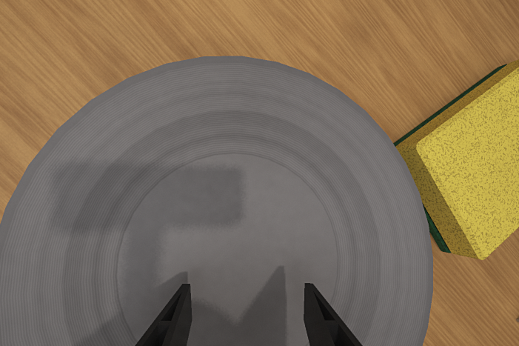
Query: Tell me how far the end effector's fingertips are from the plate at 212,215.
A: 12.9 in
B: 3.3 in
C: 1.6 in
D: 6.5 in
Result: C
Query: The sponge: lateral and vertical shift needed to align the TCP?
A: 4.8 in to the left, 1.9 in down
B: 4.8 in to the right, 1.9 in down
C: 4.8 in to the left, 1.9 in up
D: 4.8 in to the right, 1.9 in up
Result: D
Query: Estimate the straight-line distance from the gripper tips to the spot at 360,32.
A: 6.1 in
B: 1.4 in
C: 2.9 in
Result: A
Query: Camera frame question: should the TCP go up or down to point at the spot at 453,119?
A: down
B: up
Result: B
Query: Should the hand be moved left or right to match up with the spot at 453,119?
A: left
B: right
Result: B
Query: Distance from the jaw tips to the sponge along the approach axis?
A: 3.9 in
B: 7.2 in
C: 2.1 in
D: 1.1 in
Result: C
